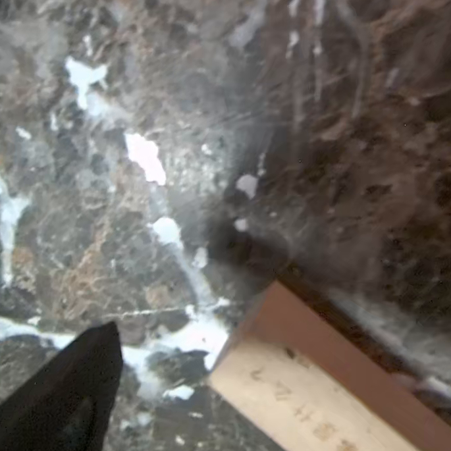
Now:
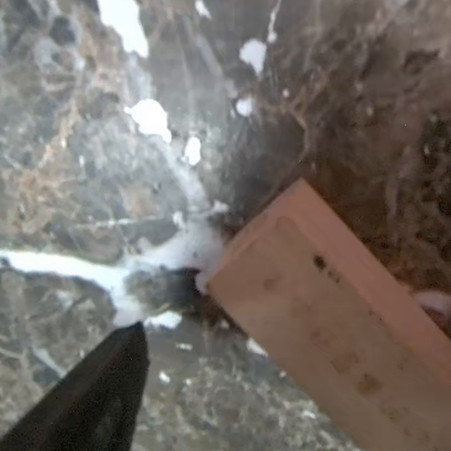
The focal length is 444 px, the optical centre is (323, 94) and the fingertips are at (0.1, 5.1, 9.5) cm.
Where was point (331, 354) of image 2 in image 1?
[312, 425]
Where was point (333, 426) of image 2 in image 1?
out of view
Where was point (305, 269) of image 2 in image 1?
[281, 357]
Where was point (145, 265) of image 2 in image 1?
[163, 347]
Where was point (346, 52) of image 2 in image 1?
[319, 184]
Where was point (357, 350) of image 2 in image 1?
[333, 421]
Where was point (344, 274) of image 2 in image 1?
[313, 361]
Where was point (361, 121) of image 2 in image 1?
[333, 237]
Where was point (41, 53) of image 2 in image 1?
[81, 180]
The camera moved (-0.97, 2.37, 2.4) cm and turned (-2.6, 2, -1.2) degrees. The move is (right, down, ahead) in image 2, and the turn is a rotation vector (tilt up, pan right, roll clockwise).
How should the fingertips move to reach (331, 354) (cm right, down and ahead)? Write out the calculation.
In image 1: (312, 425)
Lens distortion: small, but non-square pixels can throw off triangulation
Depth by eye ≈ 8.8 cm
Right of the camera ≈ 0.2 cm
Down from the camera ≈ 4.8 cm
From the fingertips = (right, down, depth) - fingertips = (0.2, 4.8, 8.8) - (0.1, 5.1, 9.5) = (0.1, -0.3, -0.7) cm
Between the fingers? yes
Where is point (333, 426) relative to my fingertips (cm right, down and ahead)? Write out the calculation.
In image 1: out of view, so can't triangulate
Depth by eye ≈ 11.1 cm
Right of the camera ≈ 0.3 cm
Down from the camera ≈ 7.8 cm
From the fingertips = (right, down, depth) - fingertips = (0.3, 7.8, 11.1) - (0.1, 5.1, 9.5) = (0.2, 2.7, 1.6) cm
Between the fingers? no
